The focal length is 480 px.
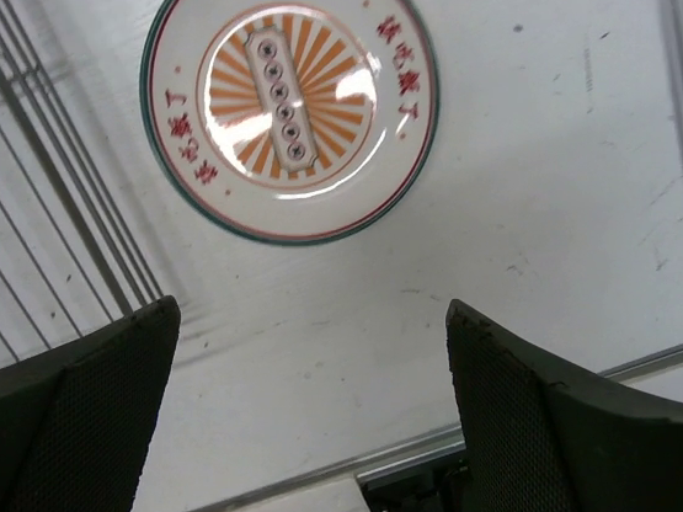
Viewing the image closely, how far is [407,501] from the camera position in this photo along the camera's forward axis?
1.542 ft

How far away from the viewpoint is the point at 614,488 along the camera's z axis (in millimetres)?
62

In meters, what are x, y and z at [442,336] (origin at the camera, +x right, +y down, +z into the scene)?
(0.087, 0.069, 0.417)

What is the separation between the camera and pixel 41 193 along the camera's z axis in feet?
1.190

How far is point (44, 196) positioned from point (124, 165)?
6.9 cm

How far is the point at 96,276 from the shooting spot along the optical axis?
386 millimetres

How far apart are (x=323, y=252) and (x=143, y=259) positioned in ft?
0.474

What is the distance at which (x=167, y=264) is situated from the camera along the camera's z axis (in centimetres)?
38.5

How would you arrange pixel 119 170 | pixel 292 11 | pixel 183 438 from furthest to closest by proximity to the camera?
pixel 183 438, pixel 119 170, pixel 292 11

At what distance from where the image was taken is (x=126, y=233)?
0.376 metres

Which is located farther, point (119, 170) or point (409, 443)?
point (409, 443)

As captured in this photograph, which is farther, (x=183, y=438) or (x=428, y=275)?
(x=183, y=438)

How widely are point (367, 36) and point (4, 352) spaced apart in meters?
0.396

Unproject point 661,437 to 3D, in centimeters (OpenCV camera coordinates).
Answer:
(3.5, 2.0, 5.3)

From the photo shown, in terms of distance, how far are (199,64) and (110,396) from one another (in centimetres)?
28.8

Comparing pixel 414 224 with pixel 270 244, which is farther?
pixel 414 224

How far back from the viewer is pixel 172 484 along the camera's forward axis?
18.11 inches

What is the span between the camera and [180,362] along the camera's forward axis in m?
0.416

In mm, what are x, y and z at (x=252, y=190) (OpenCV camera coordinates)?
(-65, -48, 353)

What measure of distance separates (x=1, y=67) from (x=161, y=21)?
0.396 ft

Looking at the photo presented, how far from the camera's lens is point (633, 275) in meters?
0.406

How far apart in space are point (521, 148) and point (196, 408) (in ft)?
1.156

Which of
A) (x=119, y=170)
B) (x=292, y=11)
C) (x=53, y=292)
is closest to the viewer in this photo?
(x=292, y=11)
